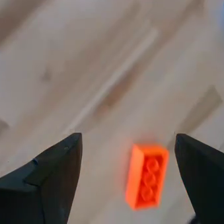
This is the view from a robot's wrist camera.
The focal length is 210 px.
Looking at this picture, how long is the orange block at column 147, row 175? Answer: roughly 2.8 inches
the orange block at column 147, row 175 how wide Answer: roughly 1.5 inches
